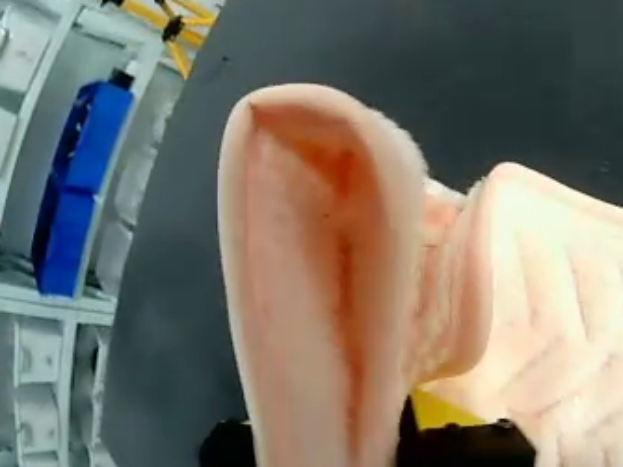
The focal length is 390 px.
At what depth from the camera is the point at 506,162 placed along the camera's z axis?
161 mm

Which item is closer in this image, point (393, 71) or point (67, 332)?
point (393, 71)

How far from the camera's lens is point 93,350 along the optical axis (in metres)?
1.529

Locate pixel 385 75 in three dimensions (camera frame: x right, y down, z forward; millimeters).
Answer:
(47, -107, 245)

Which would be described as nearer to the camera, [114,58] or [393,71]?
[393,71]

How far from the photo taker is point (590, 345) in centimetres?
12.0

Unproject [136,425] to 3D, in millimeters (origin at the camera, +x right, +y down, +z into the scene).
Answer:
(-207, 210, 376)

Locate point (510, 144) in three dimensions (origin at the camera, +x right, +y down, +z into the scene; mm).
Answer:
(100, -47, 178)

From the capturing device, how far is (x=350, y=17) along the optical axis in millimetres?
284

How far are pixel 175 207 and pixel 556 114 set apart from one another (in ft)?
1.141

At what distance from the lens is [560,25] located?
16.8 cm

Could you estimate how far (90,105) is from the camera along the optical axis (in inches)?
50.59

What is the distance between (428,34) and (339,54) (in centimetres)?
7.6

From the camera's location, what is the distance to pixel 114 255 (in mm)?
1511

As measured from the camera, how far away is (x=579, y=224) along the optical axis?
0.137 m

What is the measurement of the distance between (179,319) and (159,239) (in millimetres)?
102

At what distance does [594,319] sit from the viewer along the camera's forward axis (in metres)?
0.122

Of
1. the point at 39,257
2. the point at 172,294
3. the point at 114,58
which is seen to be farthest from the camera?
the point at 114,58

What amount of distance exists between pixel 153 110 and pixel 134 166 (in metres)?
0.255

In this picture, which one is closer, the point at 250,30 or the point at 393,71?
the point at 393,71

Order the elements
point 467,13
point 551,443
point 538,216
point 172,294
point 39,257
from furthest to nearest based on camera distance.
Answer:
1. point 39,257
2. point 172,294
3. point 467,13
4. point 538,216
5. point 551,443

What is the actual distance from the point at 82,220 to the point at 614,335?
1.592 meters

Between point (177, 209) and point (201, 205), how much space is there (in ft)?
0.159
